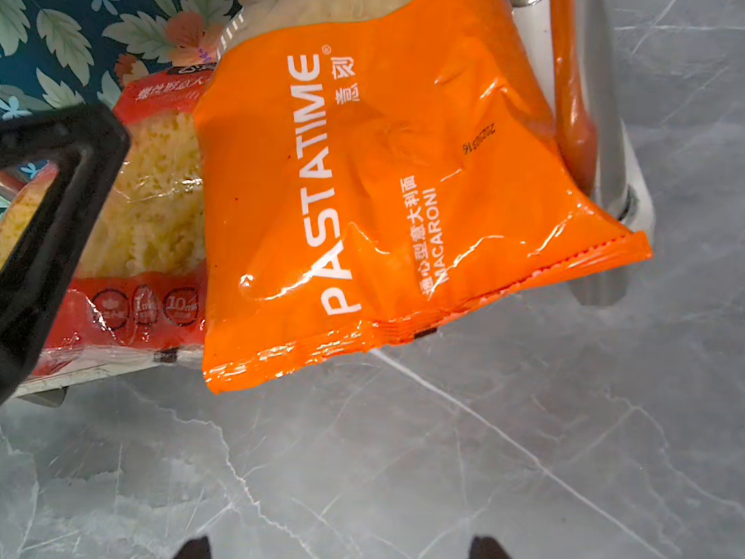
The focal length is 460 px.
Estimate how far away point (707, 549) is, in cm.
18.1
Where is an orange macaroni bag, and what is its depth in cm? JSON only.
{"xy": [398, 203], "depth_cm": 19.0}
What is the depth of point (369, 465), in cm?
26.3
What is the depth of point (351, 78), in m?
0.226
